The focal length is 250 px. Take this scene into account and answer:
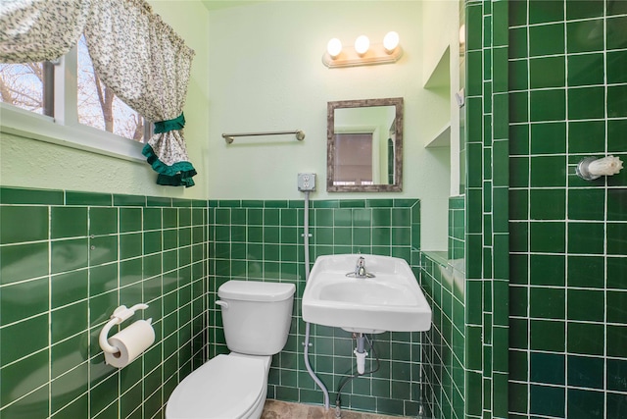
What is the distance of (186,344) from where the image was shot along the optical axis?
1436 millimetres

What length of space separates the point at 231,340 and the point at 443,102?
1.82 m

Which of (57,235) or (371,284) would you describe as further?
(371,284)

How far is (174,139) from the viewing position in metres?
1.22

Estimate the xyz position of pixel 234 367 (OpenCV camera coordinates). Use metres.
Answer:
(-0.39, 0.77, 1.21)

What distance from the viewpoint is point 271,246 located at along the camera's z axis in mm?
1557

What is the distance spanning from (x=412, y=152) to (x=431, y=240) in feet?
1.71

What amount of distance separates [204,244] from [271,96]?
40.7 inches

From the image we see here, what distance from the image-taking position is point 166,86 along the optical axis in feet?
3.84

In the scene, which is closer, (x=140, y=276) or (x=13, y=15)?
(x=13, y=15)

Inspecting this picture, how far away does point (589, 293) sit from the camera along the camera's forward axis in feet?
2.71

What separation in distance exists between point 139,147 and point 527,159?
1.60 m

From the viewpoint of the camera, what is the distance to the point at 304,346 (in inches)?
59.7

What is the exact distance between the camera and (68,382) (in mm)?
835

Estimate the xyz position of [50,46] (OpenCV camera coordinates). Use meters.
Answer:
(-0.74, -0.46, 0.70)

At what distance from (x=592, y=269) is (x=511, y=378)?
0.46 meters

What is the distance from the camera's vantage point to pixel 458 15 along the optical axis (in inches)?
36.2

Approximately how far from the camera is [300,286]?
152cm

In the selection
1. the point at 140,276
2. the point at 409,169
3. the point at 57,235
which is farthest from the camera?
the point at 409,169

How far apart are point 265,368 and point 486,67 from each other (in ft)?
5.08

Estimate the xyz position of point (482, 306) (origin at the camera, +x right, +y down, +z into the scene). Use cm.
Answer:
(58, 33, 86)

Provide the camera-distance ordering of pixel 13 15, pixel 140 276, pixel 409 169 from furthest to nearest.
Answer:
pixel 409 169 → pixel 140 276 → pixel 13 15

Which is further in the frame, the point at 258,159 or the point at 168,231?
the point at 258,159
